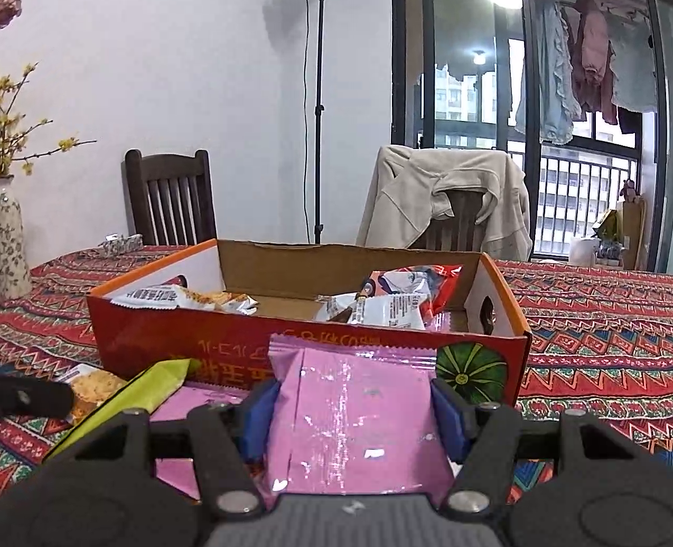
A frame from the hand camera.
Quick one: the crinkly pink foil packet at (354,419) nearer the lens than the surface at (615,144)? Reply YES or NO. YES
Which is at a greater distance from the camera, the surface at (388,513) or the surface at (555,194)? the surface at (555,194)
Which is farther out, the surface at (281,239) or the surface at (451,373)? the surface at (281,239)
